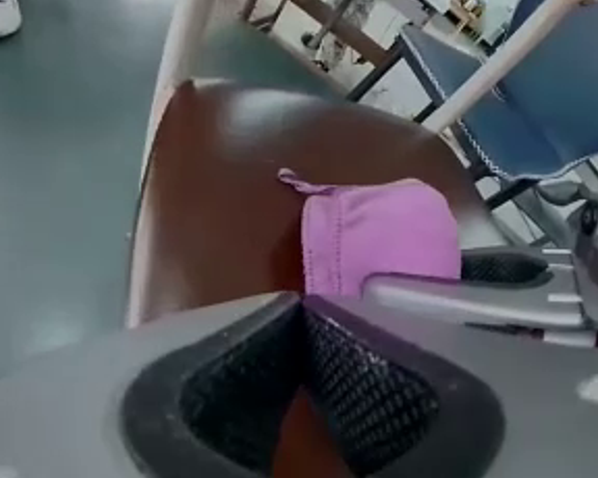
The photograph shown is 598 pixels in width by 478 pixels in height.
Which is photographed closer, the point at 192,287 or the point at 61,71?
the point at 192,287

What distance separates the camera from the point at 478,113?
0.483 meters

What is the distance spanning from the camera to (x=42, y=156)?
497mm

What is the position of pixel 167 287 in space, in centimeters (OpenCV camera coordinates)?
(-6.9, 2.8, 16.5)

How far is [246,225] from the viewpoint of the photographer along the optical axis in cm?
20.3

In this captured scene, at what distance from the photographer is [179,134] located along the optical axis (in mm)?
204

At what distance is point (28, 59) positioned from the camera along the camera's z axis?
20.56 inches

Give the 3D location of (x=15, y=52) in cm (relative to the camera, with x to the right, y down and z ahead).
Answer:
(-69.6, -39.3, 50.8)

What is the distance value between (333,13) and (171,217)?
1135mm

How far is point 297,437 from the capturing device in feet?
0.533

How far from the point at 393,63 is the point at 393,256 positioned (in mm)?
568

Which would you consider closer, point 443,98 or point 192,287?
point 192,287

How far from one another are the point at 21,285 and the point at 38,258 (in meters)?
0.052

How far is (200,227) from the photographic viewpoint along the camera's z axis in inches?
7.36

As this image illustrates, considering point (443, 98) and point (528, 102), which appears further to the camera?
point (528, 102)

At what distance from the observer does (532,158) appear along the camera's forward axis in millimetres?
516

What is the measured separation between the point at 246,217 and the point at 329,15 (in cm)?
115.4

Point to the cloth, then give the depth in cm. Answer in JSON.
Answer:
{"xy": [372, 235], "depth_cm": 16.7}
